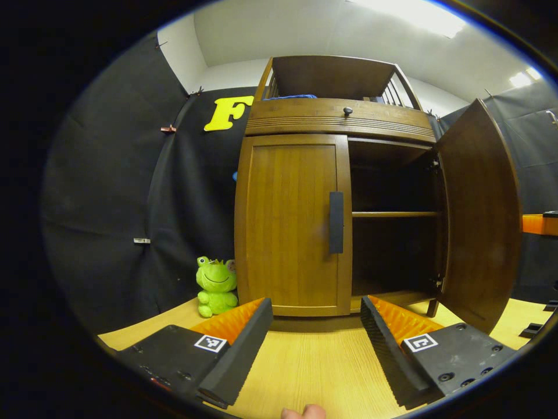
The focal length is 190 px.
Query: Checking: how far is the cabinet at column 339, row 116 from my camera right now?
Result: Around 17.3 in
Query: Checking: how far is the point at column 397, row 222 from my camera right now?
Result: Around 26.5 in
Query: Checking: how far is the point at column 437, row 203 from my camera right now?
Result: Around 14.6 in
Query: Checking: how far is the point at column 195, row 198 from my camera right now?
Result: Around 36.7 in
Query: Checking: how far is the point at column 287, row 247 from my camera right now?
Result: Around 16.8 in
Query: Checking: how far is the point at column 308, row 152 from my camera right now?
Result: Around 17.3 in
